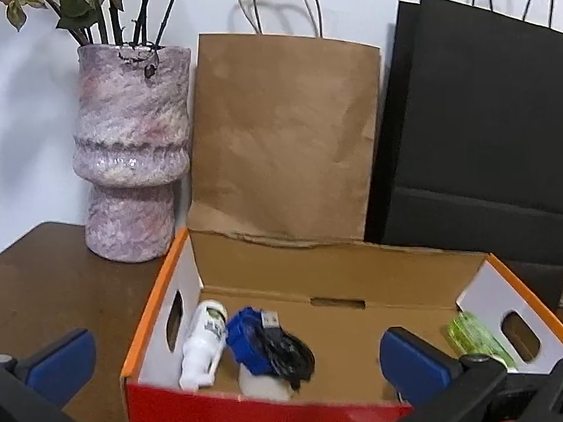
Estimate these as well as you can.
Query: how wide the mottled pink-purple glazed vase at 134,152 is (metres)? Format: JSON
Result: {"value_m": 0.124}
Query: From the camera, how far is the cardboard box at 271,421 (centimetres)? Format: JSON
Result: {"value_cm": 22.2}
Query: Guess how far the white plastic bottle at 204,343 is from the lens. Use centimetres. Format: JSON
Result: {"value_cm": 32.9}
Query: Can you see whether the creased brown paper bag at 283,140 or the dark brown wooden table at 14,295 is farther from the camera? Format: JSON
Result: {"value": "creased brown paper bag"}
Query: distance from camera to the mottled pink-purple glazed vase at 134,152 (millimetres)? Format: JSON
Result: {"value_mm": 444}
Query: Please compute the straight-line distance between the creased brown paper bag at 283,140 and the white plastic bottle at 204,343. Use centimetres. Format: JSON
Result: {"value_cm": 24.4}
